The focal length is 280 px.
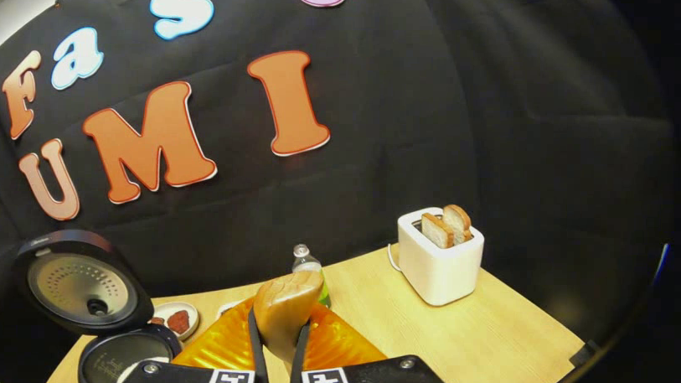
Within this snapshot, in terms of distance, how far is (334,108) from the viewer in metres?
0.71

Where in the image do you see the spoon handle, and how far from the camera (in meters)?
(285,307), 0.102 meters

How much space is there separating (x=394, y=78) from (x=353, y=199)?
430mm

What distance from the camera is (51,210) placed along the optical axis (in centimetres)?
52.4

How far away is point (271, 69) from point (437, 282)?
27.43 inches

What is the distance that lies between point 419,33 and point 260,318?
3.031 ft

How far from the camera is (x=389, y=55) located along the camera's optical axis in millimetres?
697

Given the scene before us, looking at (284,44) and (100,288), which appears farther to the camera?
(284,44)

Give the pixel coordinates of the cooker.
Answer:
[123,362]

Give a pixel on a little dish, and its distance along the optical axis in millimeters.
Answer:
[176,318], 568 millimeters

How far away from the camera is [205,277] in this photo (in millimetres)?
751

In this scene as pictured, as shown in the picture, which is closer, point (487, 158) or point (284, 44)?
point (284, 44)

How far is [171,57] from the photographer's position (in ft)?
1.72

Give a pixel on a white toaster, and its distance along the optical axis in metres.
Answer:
(440, 256), 0.466 metres

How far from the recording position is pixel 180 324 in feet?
1.77

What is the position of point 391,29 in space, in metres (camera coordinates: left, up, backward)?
(-0.194, 0.549, -0.675)

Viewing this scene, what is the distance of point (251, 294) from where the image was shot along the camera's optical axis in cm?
70.0

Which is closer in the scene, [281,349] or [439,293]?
[281,349]

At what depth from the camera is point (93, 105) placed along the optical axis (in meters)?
0.48

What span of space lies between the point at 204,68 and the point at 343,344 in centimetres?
73.7

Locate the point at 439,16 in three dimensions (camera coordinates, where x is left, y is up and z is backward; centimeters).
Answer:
(-38.7, 64.2, -67.7)
